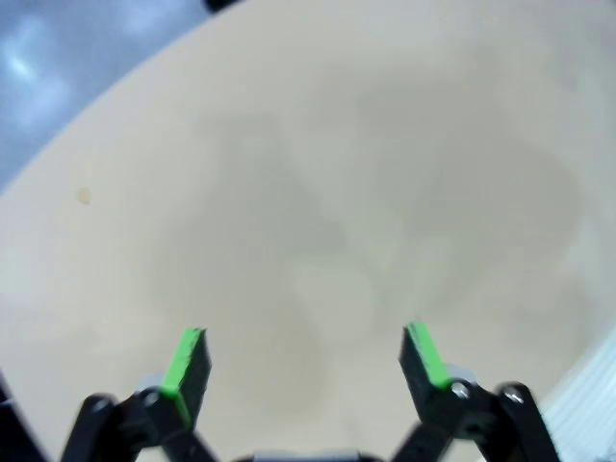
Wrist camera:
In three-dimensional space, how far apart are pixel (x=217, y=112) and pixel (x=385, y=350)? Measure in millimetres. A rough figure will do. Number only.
289
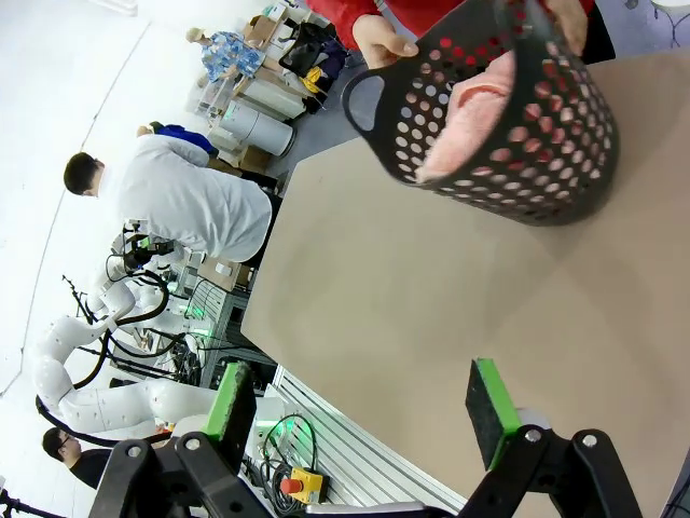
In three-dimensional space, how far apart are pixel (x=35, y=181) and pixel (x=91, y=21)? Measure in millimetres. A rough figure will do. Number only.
1782
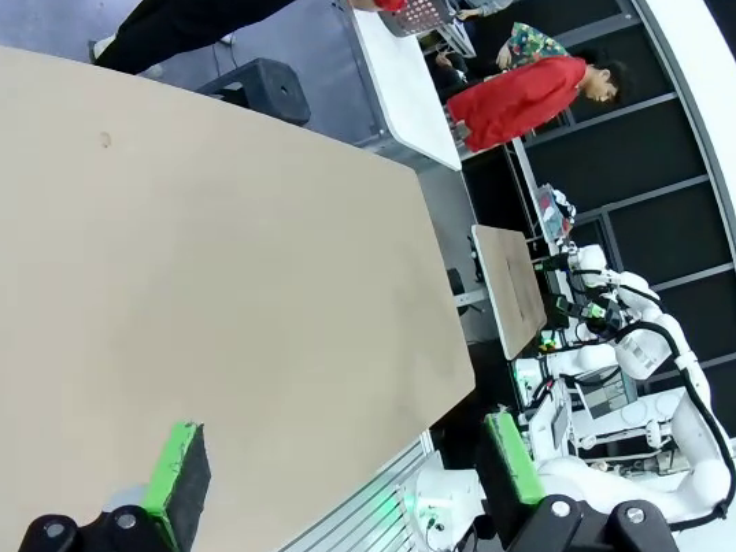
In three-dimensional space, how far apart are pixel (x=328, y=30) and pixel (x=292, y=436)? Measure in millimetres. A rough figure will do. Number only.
2586
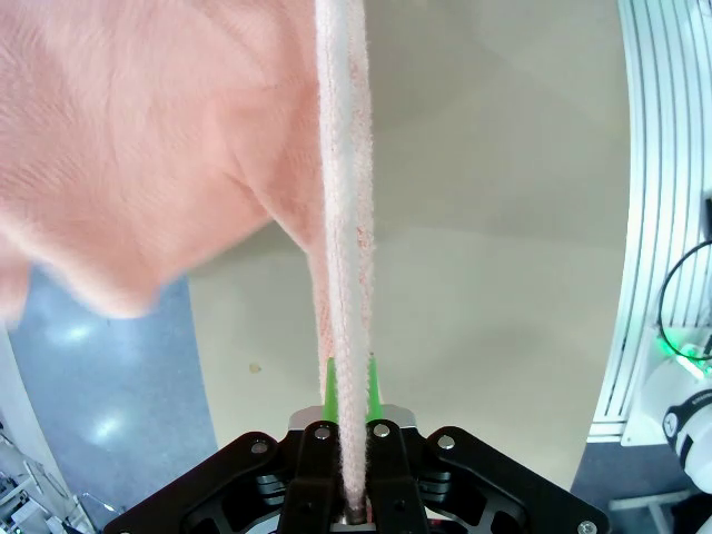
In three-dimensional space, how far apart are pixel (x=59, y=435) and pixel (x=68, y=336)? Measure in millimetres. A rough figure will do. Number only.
1109
